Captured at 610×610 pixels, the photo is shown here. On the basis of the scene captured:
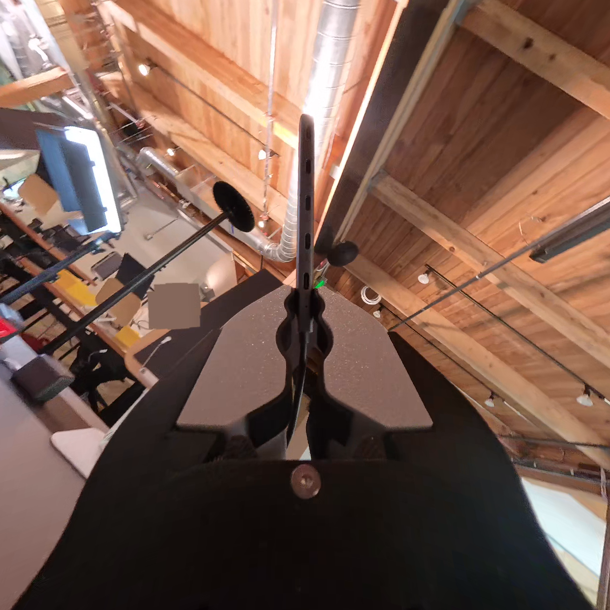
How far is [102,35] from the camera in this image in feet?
12.091

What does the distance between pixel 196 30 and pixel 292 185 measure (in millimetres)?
2193

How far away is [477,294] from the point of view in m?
2.971

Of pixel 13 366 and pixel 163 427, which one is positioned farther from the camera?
pixel 13 366

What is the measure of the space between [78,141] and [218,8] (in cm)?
309.7

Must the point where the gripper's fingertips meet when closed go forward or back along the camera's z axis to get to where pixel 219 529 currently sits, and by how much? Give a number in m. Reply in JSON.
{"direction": "back", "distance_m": 0.101}

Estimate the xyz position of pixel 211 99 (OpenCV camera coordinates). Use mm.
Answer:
(-1256, -2753, 3425)

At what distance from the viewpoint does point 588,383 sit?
9.439 ft

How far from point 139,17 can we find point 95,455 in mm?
4407

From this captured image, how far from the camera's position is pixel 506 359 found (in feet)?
11.198

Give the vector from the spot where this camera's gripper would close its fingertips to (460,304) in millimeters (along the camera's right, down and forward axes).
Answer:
(1970, 6, 3104)

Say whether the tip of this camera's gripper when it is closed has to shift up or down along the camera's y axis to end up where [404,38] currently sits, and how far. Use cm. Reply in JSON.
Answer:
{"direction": "up", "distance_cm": 118.4}

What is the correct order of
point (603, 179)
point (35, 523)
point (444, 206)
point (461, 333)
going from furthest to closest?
point (461, 333) > point (444, 206) > point (603, 179) > point (35, 523)

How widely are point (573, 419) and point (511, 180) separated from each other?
3.347m

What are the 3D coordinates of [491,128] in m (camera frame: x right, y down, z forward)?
(1.384, -1.311, 1.904)

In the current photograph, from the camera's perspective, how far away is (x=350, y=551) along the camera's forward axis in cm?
4.2

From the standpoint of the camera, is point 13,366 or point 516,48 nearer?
point 13,366

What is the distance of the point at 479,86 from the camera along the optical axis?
1784mm

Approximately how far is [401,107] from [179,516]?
238.8 centimetres

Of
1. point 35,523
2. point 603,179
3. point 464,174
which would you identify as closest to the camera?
point 35,523

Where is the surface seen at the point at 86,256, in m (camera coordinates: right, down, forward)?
(-3.971, -0.885, 4.646)

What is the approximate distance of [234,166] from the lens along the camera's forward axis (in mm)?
3909

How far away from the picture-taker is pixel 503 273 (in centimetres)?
242.0

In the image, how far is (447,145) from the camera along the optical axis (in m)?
2.142

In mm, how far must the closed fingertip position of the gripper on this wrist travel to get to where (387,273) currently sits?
3739

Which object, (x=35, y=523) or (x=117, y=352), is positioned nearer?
(x=35, y=523)

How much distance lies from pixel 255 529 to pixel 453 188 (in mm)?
2903
